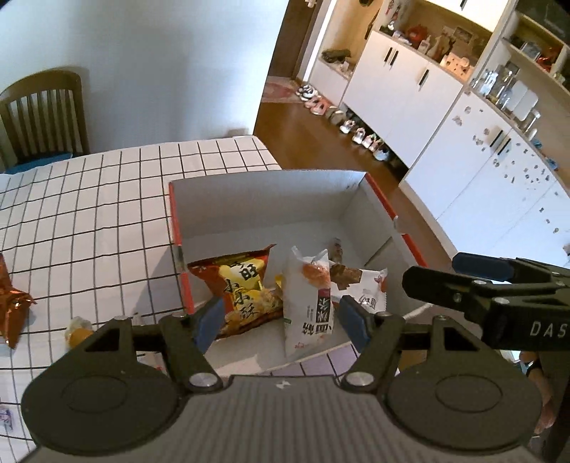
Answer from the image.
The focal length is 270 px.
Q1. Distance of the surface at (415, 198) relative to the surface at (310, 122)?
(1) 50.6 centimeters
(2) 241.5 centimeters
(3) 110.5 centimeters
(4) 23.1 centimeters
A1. 3

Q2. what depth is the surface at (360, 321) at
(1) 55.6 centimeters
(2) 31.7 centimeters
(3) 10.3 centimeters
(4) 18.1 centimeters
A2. 3

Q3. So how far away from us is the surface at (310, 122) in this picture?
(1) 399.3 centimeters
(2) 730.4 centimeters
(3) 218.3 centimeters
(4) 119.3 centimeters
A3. 3

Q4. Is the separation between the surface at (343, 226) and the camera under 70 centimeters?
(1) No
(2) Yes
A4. 2

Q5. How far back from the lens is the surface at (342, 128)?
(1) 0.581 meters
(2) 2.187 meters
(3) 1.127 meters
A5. 2

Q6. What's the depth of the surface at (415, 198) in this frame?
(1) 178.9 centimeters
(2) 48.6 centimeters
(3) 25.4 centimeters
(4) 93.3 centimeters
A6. 1

